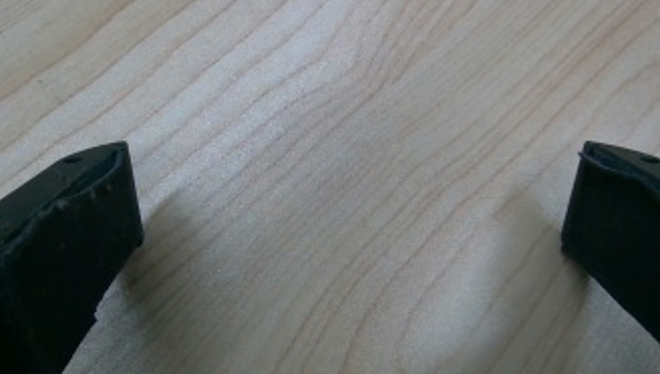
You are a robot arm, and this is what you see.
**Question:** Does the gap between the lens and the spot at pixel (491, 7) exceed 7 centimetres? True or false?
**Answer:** true

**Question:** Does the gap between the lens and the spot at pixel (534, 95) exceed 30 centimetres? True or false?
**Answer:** false

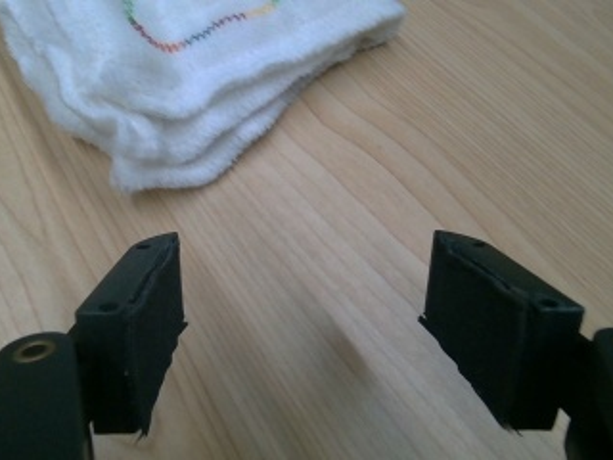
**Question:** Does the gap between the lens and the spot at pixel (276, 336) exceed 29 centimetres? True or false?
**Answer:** false

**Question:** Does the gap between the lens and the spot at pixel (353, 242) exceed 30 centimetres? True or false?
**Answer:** false

